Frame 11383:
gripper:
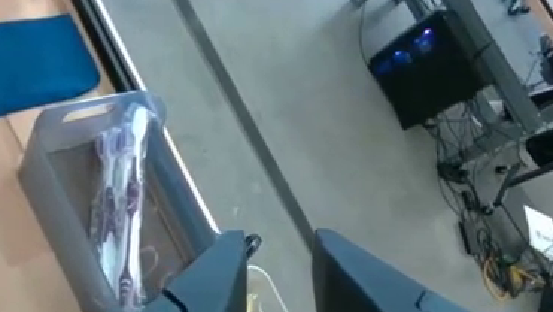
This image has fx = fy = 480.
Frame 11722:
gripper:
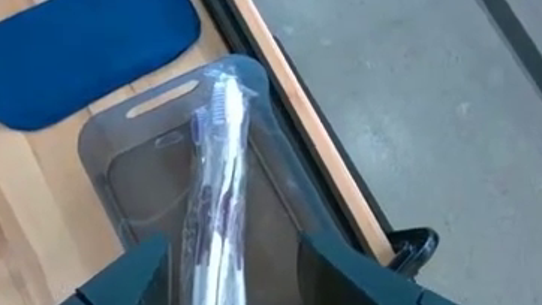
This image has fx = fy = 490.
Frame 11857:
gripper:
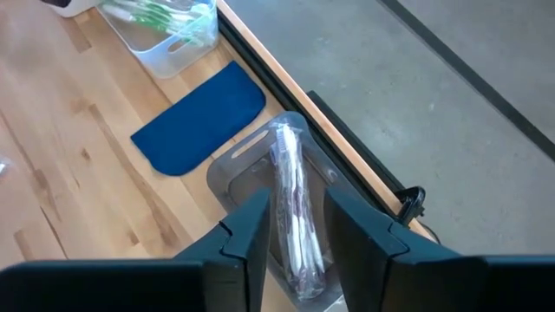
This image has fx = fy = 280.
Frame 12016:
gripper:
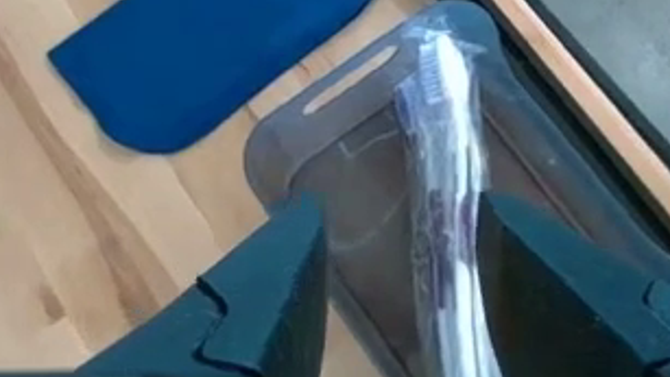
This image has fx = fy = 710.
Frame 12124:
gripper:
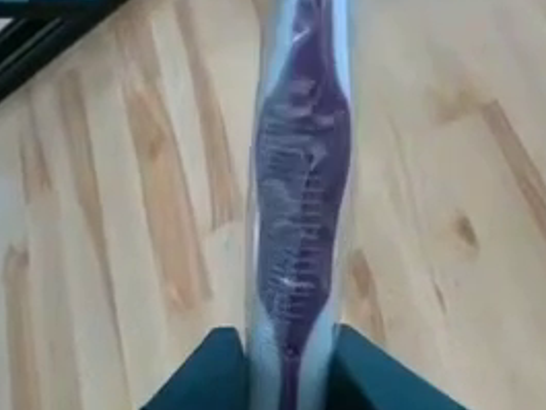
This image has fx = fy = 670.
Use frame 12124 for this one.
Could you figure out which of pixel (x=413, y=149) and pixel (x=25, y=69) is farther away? pixel (x=25, y=69)
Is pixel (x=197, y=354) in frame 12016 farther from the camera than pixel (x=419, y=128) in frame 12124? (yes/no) no
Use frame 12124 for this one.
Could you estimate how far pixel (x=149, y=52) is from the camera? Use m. about 0.60m
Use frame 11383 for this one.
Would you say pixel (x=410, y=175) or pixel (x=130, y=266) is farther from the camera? pixel (x=410, y=175)
